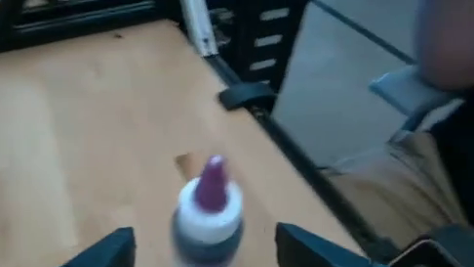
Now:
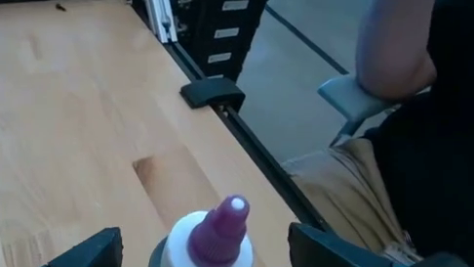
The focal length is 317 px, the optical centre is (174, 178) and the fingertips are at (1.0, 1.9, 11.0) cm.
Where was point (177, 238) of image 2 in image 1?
[185, 194]
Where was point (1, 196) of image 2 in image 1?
[72, 187]
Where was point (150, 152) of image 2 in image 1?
[188, 149]
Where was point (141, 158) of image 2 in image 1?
[181, 155]
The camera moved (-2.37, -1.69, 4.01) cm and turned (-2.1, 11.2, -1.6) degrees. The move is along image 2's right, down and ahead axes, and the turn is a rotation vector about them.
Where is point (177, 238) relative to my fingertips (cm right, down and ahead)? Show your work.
In image 1: (185, 194)
Lens distortion: small
Without the rotation = (185, 194) rotated by (2.1, -11.2, 1.6) degrees = (122, 182)
Parallax in y = 182 - 238 = -56 px
Pixels from centre = 182 - 178 = 4 px
Depth = (focal length × move down - pixels from centre × move ahead) / parallax = (317 × (-1.69) - 4 × 4.01) / (-56) = (-535.73 - 16.04) / (-56) = -551.77 / (-56) = 9.9 cm
Right of the camera = (x - centre x) × depth / focal length = (177 - 174) × 9.9 / 317 = 0.1 cm
Down from the camera = (y - centre y) × depth / focal length = (238 - 178) × 9.9 / 317 = 1.9 cm
Offset = (right, down, depth) - fingertips = (0.1, 1.9, 9.9) - (1.0, 1.9, 11.0) = (-0.9, 0.0, -1.1) cm
Between the fingers? yes
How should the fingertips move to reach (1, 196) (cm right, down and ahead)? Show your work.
In image 1: (72, 187)
Lens distortion: small
Without the rotation = (72, 187) rotated by (2.1, -11.2, 1.6) degrees = (-2, 172)
Parallax in y = 172 - 196 = -24 px
Pixels from centre = 172 - 178 = -6 px
Depth = (focal length × move down - pixels from centre × move ahead) / parallax = (317 × (-1.69) - (-6) × 4.01) / (-24) = (-535.73 - (-24.06)) / (-24) = -511.67 / (-24) = 21.3 cm
Right of the camera = (x - centre x) × depth / focal length = (1 - 174) × 21.3 / 317 = -11.6 cm
Down from the camera = (y - centre y) × depth / focal length = (196 - 178) × 21.3 / 317 = 1.2 cm
Offset = (right, down, depth) - fingertips = (-11.6, 1.2, 21.3) - (1.0, 1.9, 11.0) = (-12.6, -0.7, 10.3) cm
Between the fingers? no
